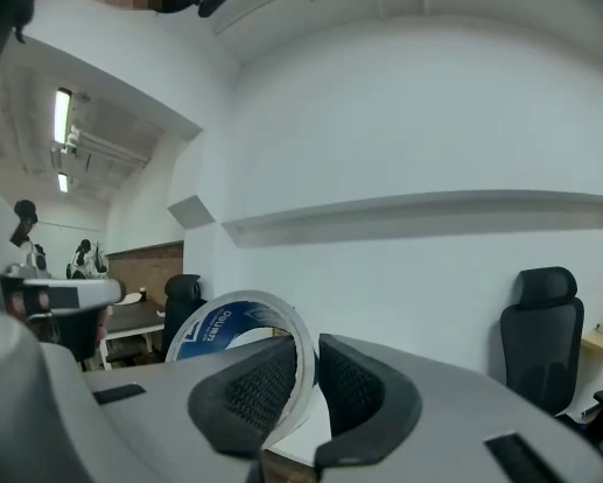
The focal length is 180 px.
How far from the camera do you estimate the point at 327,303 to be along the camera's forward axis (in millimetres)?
845

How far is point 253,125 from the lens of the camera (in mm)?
1057

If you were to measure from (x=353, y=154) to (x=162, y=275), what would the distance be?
204.5 cm

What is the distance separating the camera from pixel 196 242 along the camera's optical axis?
107.4cm

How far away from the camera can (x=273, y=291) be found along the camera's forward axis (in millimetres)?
978

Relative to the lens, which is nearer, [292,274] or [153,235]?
[292,274]

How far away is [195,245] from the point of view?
3.534 feet

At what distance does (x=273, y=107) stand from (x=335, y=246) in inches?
39.00

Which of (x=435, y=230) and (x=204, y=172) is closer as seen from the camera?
(x=435, y=230)

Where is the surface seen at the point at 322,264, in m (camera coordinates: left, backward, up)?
(-0.106, -0.878, -0.115)

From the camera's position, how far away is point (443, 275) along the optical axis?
2.037 feet

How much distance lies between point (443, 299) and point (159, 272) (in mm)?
2402

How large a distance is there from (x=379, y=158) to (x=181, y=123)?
121.8 cm

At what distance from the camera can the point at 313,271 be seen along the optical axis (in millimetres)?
895

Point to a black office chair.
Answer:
[542,336]

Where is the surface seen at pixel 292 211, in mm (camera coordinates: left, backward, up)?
(48, -891, 152)

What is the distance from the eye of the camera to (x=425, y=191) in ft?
2.048
